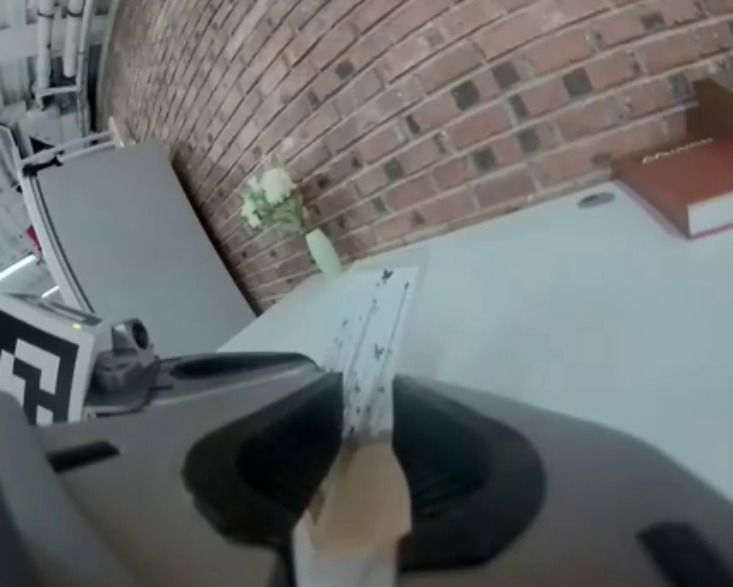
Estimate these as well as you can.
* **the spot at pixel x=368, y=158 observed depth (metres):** 0.498
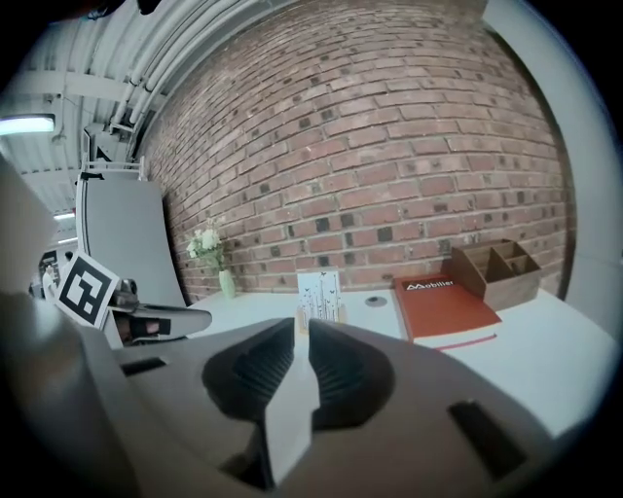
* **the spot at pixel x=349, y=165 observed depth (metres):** 0.386
